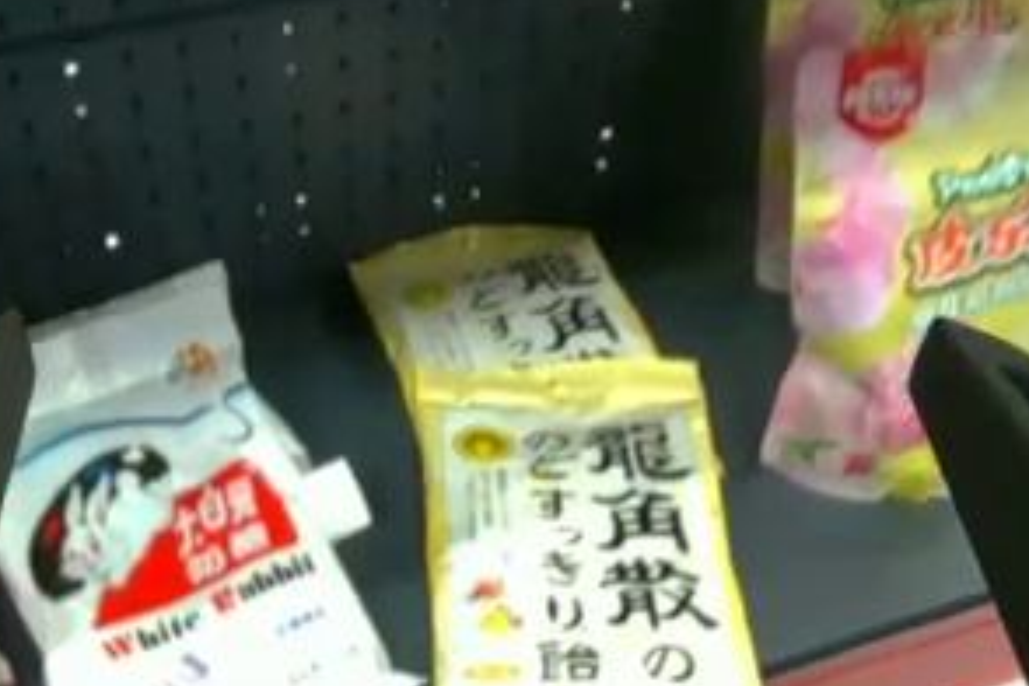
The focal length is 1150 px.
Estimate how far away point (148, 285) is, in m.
0.568
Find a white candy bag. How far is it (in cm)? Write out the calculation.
Location: (222, 677)
Edge pixels: (28, 625), (303, 493)
Span in pixels = sqrt((303 - 28)**2 + (625 - 493)**2) = 305 px
Real span ~ 11.7 cm
Distance from the camera = focal length * real span / span in pixels = 1150 * 11.7 / 305 = 44.1 cm
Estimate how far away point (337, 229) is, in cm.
59.4
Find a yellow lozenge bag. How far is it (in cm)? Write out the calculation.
Location: (593, 642)
Edge pixels: (428, 560), (725, 547)
Span in pixels = sqrt((725 - 428)**2 + (560 - 547)**2) = 297 px
Real span ~ 12.1 cm
Distance from the camera = focal length * real span / span in pixels = 1150 * 12.1 / 297 = 46.9 cm
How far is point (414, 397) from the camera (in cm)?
53.9
